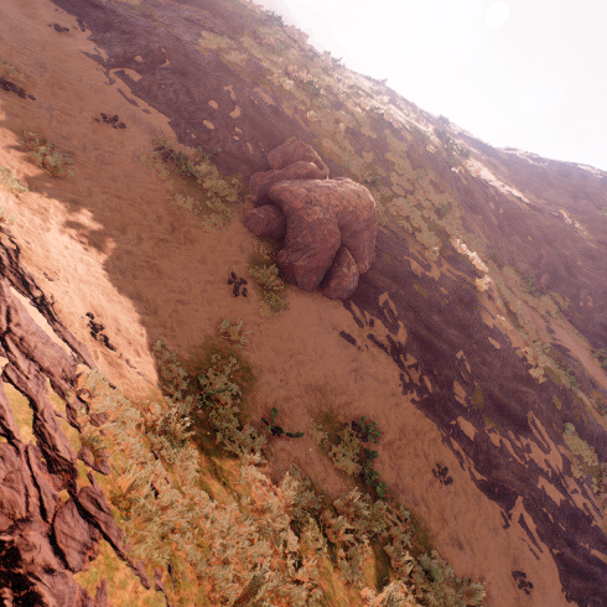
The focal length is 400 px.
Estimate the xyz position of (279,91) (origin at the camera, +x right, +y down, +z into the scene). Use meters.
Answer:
(-1.03, -8.57, 16.13)

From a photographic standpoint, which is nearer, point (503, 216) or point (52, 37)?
point (52, 37)

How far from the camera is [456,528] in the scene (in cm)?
908

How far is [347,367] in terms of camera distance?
10.3m

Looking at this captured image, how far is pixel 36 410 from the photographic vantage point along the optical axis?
9.62 ft

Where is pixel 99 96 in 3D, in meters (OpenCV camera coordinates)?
(-6.06, -6.14, 11.41)

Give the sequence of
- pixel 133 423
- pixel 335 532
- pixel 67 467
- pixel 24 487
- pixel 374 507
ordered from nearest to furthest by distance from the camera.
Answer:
pixel 24 487
pixel 67 467
pixel 133 423
pixel 335 532
pixel 374 507

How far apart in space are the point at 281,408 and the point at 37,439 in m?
5.21

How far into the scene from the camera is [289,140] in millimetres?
14739

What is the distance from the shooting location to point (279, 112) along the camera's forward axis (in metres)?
15.4

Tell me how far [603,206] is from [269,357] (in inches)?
1333

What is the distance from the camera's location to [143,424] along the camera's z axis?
13.3 feet

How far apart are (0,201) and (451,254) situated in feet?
48.4

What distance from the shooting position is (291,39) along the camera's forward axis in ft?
72.3

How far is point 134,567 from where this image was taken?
2868mm

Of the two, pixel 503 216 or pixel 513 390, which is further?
pixel 503 216

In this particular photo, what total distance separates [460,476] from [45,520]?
1047 centimetres

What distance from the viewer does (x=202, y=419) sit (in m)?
5.64

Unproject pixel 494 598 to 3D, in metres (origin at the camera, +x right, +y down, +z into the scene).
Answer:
(3.90, 6.08, 8.36)

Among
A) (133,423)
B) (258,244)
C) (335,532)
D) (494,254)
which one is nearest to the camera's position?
(133,423)

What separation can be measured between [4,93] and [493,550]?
15.1m

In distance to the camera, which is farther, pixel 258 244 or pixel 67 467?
pixel 258 244

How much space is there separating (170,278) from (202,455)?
410 cm
